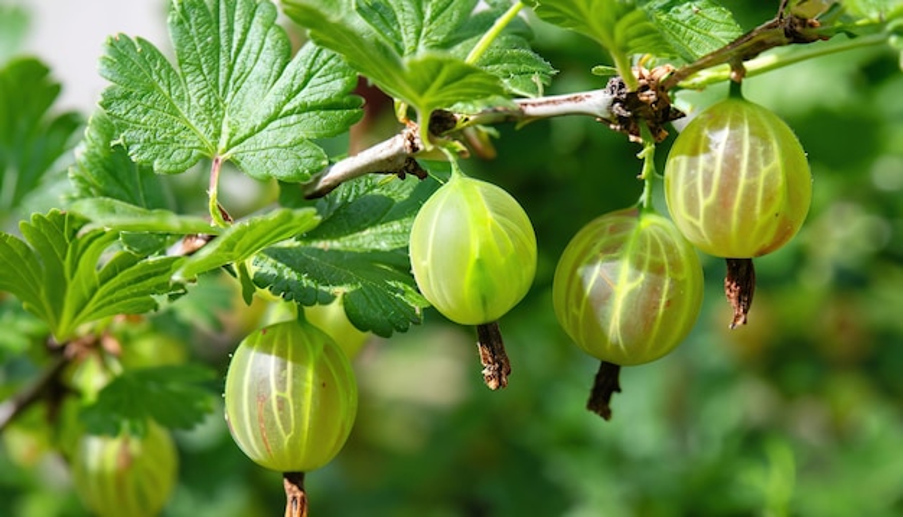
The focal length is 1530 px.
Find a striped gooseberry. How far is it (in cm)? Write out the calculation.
Location: (737, 181)
Endpoints: (727, 98), (747, 257)
Apparent span = sqrt((747 - 727)**2 + (257 - 98)**2) = 160 px
Real span ~ 2.0 cm
Depth = focal length * real span / apparent span = 1530 * 2.0 / 160 = 19.1 cm
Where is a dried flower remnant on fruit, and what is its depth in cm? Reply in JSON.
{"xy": [740, 288], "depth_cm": 19.5}
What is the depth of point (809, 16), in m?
0.185
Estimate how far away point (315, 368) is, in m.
0.199
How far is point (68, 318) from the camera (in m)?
0.224
